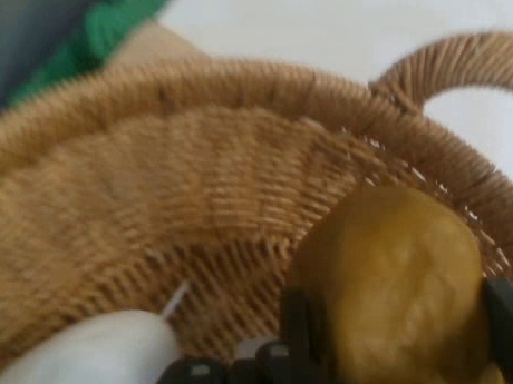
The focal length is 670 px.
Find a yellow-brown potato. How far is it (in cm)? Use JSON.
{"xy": [388, 267], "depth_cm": 16.5}
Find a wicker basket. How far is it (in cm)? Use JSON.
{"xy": [128, 184], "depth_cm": 27.4}
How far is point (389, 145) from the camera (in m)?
0.269
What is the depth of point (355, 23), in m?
0.376
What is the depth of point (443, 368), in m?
0.160
